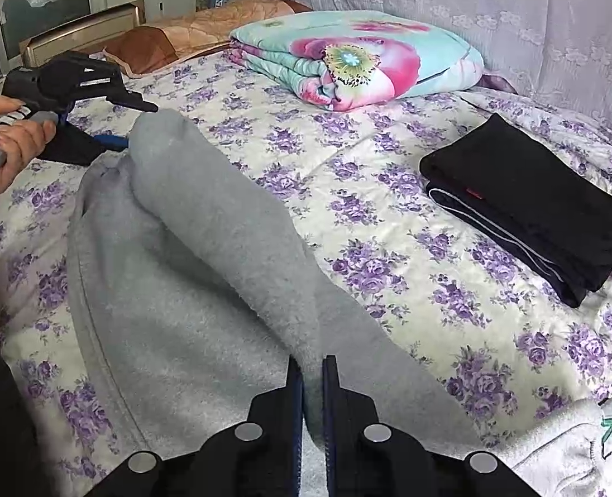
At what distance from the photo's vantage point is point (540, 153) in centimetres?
39.8

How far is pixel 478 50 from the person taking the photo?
0.632m

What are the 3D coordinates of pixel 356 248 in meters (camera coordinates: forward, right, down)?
(0.356, 0.053, 0.000)

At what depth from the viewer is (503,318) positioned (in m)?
0.303

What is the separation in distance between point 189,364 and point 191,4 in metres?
1.941

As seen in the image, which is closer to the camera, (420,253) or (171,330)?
(171,330)

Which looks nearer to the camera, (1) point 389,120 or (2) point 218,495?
(2) point 218,495

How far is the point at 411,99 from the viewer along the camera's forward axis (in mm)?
623

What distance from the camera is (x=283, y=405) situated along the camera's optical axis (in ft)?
0.282

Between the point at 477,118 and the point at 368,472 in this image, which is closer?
the point at 368,472

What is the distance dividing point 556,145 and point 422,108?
0.269 m

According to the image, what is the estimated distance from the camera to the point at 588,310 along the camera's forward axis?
1.025ft

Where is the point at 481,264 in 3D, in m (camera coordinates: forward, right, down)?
(0.349, 0.196, 0.015)

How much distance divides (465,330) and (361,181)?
0.235 meters

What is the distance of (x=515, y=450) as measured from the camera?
139mm

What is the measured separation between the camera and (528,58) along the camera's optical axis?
0.545 m

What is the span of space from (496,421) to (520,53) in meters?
0.730

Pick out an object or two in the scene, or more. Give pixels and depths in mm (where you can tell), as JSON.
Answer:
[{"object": "grey sweatpants", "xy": [197, 254]}, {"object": "folded black pants", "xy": [532, 210], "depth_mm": 335}, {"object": "floral bedspread", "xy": [505, 346], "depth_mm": 282}]
